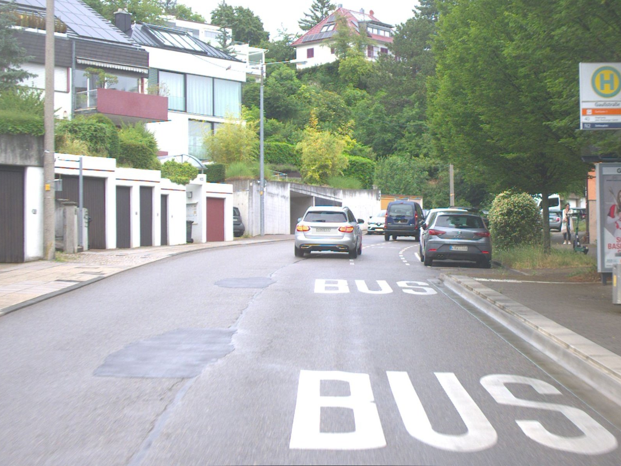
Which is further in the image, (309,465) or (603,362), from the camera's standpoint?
(603,362)

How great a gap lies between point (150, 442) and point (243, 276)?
712 inches

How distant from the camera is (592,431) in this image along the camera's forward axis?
30.6 feet

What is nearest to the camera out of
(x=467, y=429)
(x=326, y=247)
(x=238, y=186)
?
(x=467, y=429)

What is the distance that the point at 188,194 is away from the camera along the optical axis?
5370 cm

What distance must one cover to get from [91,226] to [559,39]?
19463 mm

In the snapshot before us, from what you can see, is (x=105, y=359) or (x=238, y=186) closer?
(x=105, y=359)

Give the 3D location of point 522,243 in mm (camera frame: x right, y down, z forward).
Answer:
(6168, 310, 38686)

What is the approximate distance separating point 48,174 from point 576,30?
15448 millimetres

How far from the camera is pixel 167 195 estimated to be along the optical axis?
49.6 metres

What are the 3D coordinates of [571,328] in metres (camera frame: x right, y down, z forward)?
(2.97, 1.08, 15.14)

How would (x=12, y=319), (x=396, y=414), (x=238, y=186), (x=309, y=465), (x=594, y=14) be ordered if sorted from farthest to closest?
(x=238, y=186) > (x=594, y=14) > (x=12, y=319) > (x=396, y=414) > (x=309, y=465)

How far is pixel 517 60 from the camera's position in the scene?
25.1 meters

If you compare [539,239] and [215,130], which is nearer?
[539,239]

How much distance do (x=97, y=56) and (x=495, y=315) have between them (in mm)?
47713

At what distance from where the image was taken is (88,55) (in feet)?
208

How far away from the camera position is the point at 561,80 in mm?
21971

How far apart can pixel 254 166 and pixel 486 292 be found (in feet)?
153

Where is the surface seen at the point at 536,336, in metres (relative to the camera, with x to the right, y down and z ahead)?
(2.68, 1.22, 15.73)

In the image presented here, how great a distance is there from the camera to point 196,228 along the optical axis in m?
53.9

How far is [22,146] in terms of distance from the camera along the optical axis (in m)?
31.8

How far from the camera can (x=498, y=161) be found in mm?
34403

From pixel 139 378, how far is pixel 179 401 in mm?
1392
